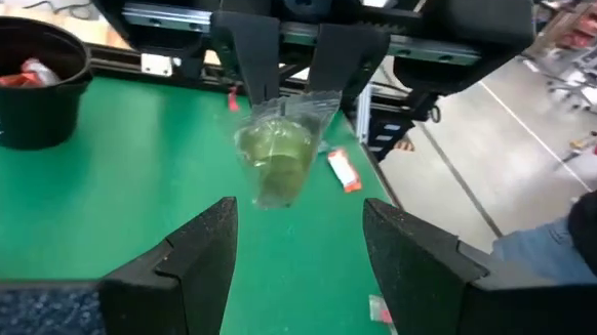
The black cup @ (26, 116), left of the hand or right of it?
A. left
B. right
A
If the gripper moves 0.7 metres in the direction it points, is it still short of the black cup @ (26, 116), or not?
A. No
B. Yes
A
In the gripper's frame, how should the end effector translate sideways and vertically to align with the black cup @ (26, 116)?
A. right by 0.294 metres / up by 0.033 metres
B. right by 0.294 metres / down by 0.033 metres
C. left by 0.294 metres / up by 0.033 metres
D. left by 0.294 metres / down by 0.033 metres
D
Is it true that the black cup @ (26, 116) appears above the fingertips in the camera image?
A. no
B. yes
B
